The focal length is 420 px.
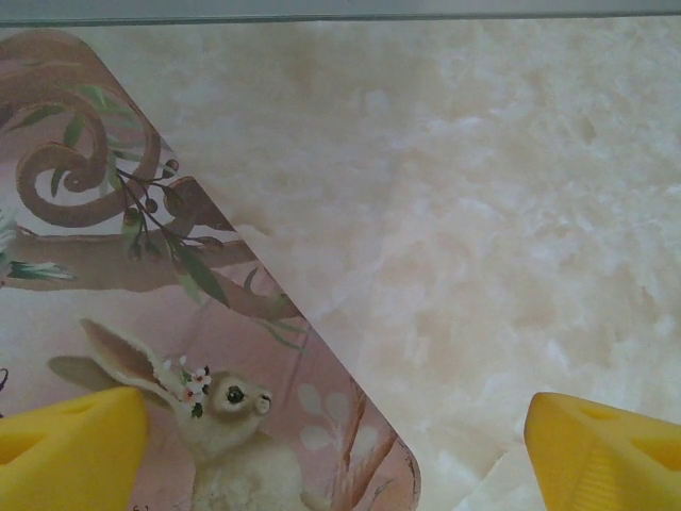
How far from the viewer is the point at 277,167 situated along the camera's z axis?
0.718ft

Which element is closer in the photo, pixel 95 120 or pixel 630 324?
pixel 95 120

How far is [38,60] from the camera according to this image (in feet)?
0.390

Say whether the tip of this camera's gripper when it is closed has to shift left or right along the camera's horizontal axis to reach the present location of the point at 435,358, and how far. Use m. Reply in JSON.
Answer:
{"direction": "right", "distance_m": 0.052}

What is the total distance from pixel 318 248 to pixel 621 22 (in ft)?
0.923

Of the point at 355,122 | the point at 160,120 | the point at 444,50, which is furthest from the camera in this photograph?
the point at 444,50

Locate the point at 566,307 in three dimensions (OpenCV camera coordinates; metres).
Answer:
(0.135, 0.028, 0.240)

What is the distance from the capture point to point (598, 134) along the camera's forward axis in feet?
0.890

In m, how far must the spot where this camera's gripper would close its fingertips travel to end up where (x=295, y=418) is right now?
0.025

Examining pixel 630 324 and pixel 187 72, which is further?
pixel 630 324

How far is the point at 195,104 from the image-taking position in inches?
8.51

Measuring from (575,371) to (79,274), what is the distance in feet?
0.803

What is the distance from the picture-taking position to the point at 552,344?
233mm

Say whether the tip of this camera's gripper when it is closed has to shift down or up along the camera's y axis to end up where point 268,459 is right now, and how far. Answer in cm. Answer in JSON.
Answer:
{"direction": "down", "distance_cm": 1.9}

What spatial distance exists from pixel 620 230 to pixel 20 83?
0.305 meters

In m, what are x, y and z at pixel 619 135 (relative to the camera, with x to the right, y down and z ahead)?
(0.190, -0.082, 0.275)

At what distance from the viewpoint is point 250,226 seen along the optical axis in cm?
21.0

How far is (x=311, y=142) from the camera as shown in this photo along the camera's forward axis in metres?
0.226

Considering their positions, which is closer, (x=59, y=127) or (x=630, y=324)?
(x=59, y=127)

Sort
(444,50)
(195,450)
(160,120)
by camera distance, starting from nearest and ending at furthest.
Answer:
(195,450), (160,120), (444,50)

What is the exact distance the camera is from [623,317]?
24.7cm

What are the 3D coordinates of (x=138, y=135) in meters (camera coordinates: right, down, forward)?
(-0.056, -0.036, 0.120)

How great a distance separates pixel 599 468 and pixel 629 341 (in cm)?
21.8

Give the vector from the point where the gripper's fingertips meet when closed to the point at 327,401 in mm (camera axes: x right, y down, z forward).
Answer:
(-3, 5, 23)

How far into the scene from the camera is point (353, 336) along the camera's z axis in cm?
21.0

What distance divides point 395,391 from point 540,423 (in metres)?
0.125
